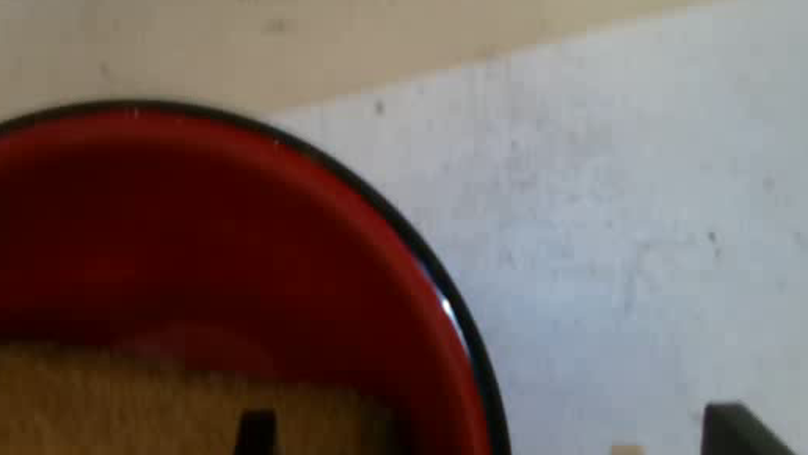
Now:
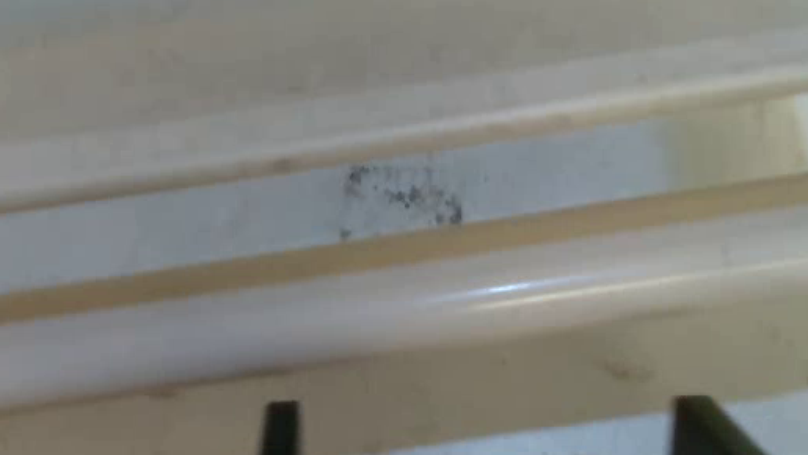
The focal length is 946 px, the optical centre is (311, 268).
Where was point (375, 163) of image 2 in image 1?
out of view
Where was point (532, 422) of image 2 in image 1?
[644, 12]
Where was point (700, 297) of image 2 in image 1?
out of view
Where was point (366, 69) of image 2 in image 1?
out of view
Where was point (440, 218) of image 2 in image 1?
out of view
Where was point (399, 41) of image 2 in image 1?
out of view
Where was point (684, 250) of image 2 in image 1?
out of view
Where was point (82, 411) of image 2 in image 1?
[203, 52]
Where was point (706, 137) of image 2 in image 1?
out of view
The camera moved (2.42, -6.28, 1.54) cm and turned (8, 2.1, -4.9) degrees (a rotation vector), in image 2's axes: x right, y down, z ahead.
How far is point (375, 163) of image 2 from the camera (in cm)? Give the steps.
Match in image 1: out of view, so can't triangulate
Depth by eye ≈ 26.7 cm
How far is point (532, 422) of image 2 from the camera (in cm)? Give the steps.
Match in image 1: (644, 12)
Lens distortion: small
Corrected for the turn = (644, 12) rotated by (-8, -2.1, 4.9) degrees = (612, 178)
Disparity in y = 178 − 422 = -244 px
Pixels from centre = 178 − 268 = -90 px
Depth = (focal length × move down − pixels from centre × move ahead) ÷ disparity = (946 × (-6.28) − (-90) × 1.54) ÷ (-244) = (-5940.88 − (-138.6)) ÷ (-244) = -5802.28 ÷ (-244) = 23.8 cm
